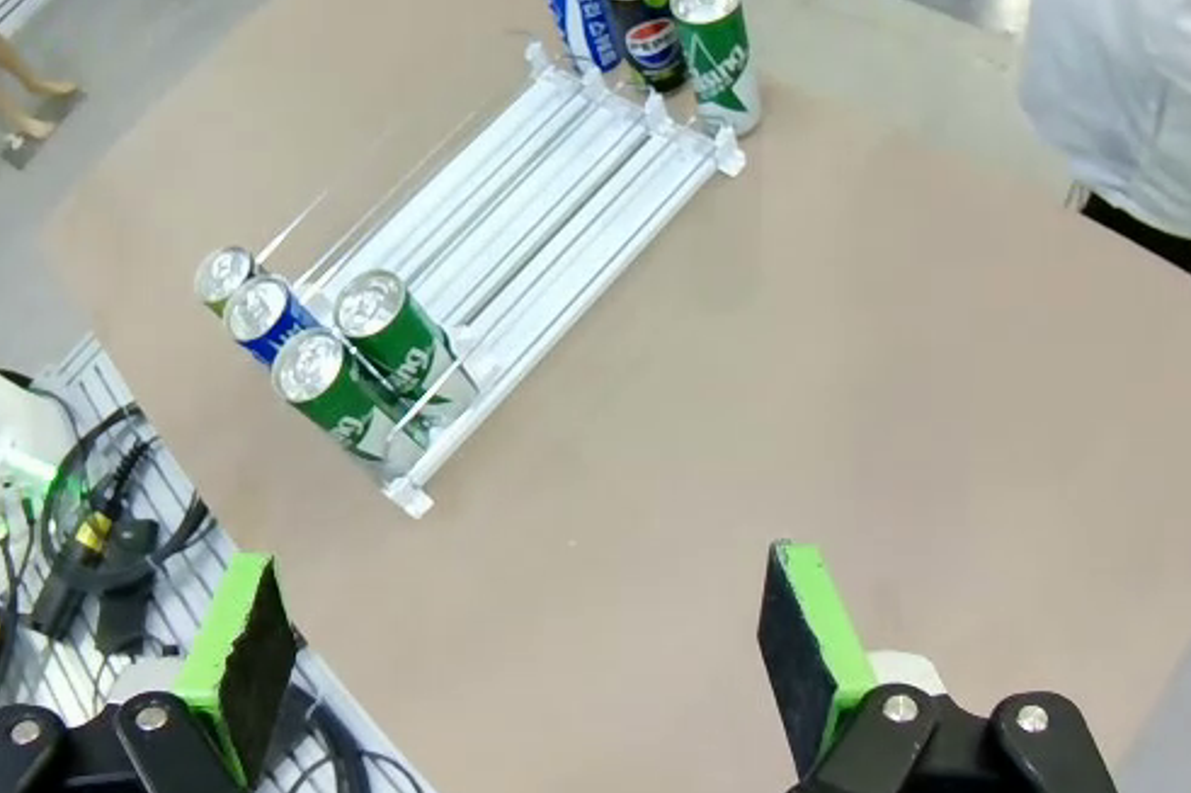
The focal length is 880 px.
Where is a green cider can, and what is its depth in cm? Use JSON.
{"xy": [707, 10], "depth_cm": 61.7}
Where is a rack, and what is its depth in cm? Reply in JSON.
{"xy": [530, 207], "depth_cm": 73.3}
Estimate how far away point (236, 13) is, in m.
2.94
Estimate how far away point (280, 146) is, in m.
0.90
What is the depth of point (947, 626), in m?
0.46
